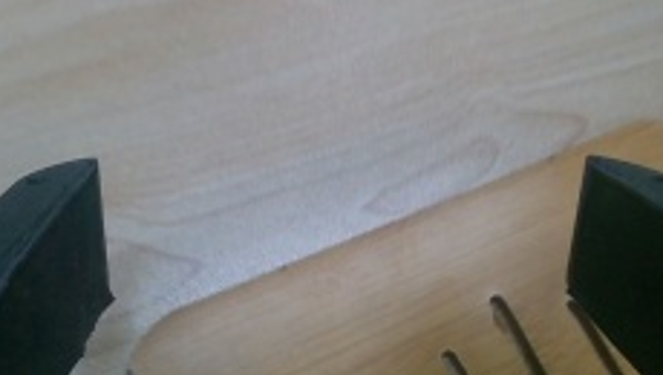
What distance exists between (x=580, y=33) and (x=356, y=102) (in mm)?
66

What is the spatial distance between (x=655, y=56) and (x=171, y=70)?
125 millimetres

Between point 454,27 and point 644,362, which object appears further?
point 454,27

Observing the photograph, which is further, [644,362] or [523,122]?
[523,122]

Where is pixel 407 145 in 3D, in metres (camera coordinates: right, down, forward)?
(0.017, -0.010, 0.144)

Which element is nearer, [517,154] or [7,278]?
[7,278]

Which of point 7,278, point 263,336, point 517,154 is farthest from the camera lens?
point 517,154

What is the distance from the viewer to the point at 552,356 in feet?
0.427

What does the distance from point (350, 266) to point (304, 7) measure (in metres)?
0.065

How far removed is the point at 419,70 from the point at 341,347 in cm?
6.9

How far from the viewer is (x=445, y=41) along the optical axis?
157mm

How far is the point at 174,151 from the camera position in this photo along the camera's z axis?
0.132 meters

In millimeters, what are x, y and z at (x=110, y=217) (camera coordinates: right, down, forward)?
(-45, 6, 124)

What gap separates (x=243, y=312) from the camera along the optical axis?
0.401ft

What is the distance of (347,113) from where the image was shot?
0.144 meters

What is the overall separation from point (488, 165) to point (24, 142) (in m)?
0.102

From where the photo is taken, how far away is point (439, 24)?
0.159m

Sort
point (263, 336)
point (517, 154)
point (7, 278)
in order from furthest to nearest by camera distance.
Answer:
point (517, 154), point (263, 336), point (7, 278)

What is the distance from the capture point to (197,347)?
0.385 ft

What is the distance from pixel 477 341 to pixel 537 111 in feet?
0.196

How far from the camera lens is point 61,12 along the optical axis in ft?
0.454

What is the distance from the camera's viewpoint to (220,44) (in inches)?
5.66

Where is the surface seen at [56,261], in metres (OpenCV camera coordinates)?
(-0.036, 0.010, 0.079)
